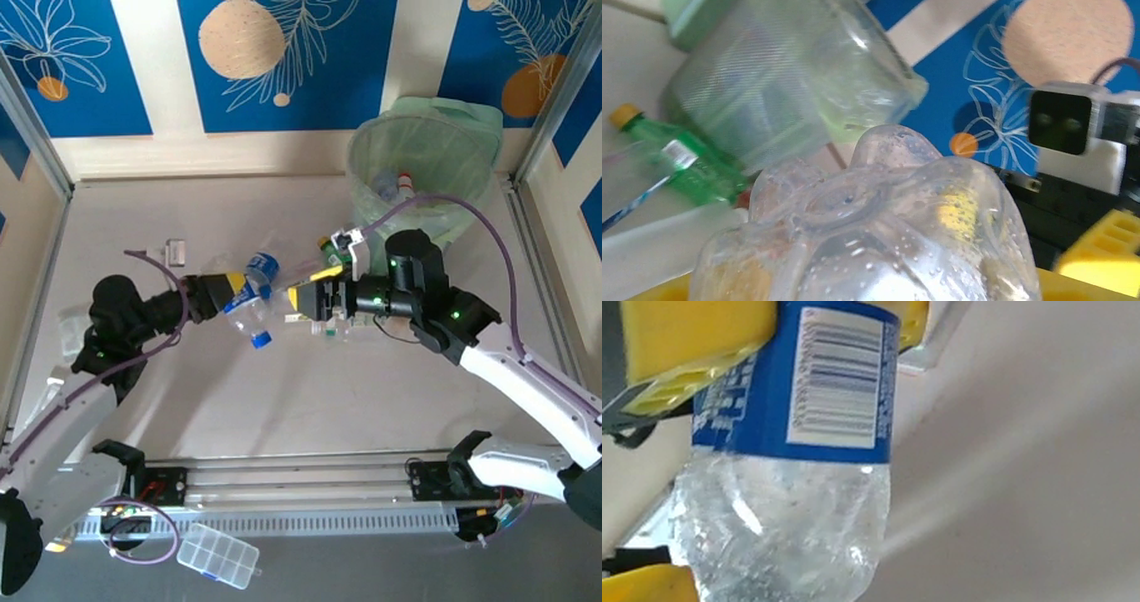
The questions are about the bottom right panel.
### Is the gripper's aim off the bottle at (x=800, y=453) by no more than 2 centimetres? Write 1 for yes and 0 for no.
0

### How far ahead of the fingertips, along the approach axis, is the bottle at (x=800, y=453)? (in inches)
2.4

